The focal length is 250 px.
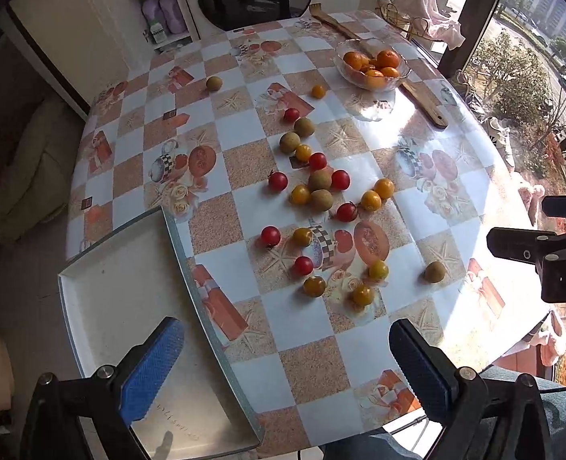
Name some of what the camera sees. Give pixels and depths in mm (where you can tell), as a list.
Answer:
- patterned table [363,360]: 227 mm
- sofa [10,155]
- pale empty tray [130,295]: 259 mm

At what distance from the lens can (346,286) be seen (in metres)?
0.254

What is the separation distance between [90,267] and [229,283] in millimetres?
218

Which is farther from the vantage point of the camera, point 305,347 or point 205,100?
point 205,100

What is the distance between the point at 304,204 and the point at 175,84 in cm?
35.4

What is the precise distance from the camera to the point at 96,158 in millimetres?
341

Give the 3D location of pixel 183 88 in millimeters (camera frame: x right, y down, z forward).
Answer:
(-179, -259, 373)

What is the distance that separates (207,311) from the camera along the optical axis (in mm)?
254

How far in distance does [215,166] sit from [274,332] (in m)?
0.218

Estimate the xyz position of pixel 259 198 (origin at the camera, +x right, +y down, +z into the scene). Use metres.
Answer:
(-0.028, -0.037, 0.292)

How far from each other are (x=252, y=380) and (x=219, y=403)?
48 millimetres

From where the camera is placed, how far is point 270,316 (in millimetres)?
250

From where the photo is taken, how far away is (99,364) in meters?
0.230

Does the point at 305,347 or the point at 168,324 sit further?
the point at 305,347

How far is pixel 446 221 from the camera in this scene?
26.6cm

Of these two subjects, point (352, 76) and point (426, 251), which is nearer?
point (426, 251)

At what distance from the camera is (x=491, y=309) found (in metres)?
0.223

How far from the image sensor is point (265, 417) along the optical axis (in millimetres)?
213
